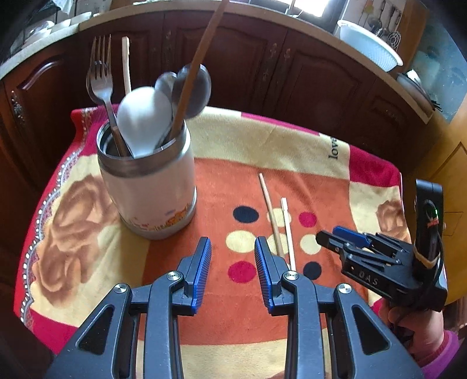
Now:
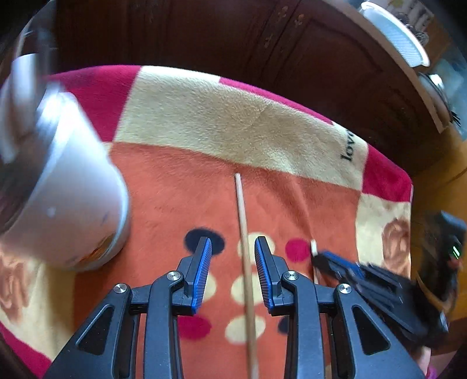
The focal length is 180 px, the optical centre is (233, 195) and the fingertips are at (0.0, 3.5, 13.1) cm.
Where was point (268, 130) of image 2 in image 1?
[276, 144]
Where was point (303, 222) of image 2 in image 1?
[308, 202]
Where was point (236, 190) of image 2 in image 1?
[260, 183]
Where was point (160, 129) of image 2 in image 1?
[207, 148]
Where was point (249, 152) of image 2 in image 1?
[266, 159]
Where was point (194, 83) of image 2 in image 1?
[226, 118]
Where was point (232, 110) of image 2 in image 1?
[252, 134]
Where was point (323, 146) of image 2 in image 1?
[314, 151]
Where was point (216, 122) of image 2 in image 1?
[243, 142]
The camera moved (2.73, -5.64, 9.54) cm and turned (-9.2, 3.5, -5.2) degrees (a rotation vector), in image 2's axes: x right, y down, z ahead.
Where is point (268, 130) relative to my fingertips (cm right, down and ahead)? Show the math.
In image 1: (276, 144)
Lens distortion: small
With the camera's turn undone = (276, 144) rotated by (9.2, -3.5, 5.2) degrees = (273, 116)
Disparity in y = 116 - 130 = -14 px
Pixels from centre = 116 - 195 = -79 px
Depth = (focal length * move down - pixels from centre * move ahead) / disparity = (180 * (-5.64) - (-79) * 9.54) / (-14) = (-1015.2 - (-753.66)) / (-14) = -261.54 / (-14) = 18.7 cm
Right of the camera ≈ 3.8 cm
Down from the camera ≈ -7.3 cm
Offset = (right, down, depth) - fingertips = (3.8, -7.3, 18.7) - (0.0, 3.5, 13.1) = (3.8, -10.8, 5.6) cm
Would closing now pinch that exact spot? no
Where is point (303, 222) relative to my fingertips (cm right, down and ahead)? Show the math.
In image 1: (308, 202)
Lens distortion: small
With the camera's turn undone = (308, 202) rotated by (9.2, -3.5, 5.2) degrees = (296, 179)
Disparity in y = 179 - 222 = -43 px
Pixels from centre = 179 - 195 = -16 px
Depth = (focal length * move down - pixels from centre * move ahead) / disparity = (180 * (-5.64) - (-16) * 9.54) / (-43) = (-1015.2 - (-152.64)) / (-43) = -862.56 / (-43) = 20.1 cm
Right of the camera ≈ 8.3 cm
Down from the camera ≈ 3.1 cm
Offset = (right, down, depth) - fingertips = (8.3, 3.1, 20.1) - (0.0, 3.5, 13.1) = (8.3, -0.4, 7.0) cm
Would closing now pinch that exact spot? no
